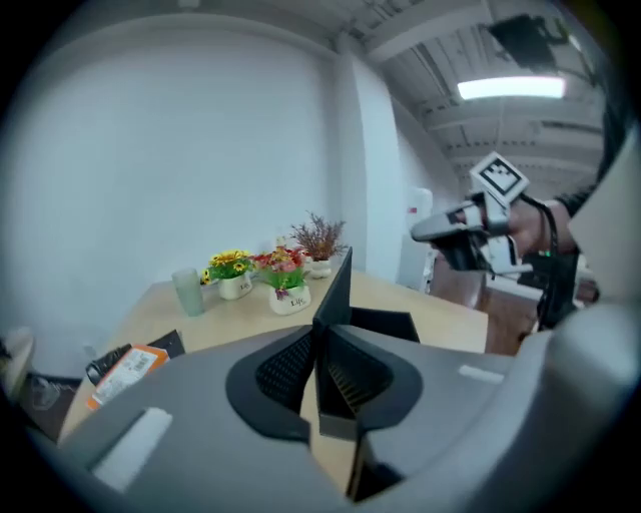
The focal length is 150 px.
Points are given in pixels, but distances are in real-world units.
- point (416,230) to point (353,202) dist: 96 cm
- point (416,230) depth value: 21 cm
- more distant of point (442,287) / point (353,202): Point (442,287)
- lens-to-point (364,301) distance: 47 cm
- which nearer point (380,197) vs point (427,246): Point (380,197)
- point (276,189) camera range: 87 cm
